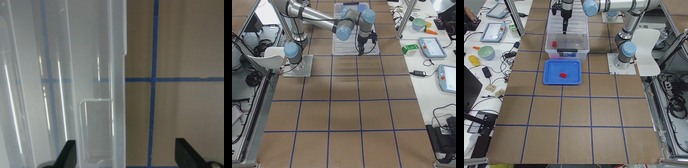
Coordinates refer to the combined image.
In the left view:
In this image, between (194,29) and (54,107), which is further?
(54,107)

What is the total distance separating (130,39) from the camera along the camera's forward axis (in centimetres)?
35.5

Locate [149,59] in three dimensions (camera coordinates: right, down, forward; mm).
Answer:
(82, -54, 365)

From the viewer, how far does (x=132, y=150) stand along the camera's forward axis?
420 millimetres

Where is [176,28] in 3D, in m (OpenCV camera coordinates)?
(0.136, -0.119, 0.348)

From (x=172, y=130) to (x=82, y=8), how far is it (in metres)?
0.353

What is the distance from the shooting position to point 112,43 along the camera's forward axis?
0.177 metres

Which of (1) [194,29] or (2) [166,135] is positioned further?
(2) [166,135]

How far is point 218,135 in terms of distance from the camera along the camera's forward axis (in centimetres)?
40.5

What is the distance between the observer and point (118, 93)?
0.605 ft

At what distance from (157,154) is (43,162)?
11.88 inches

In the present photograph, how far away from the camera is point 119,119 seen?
7.36 inches

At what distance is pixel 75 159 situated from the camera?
5.52 inches

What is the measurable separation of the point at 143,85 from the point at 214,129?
21.1cm

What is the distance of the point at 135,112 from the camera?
1.295 ft

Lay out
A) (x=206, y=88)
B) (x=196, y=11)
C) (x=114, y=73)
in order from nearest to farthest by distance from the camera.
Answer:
(x=114, y=73) → (x=196, y=11) → (x=206, y=88)

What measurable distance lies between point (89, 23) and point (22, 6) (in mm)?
145

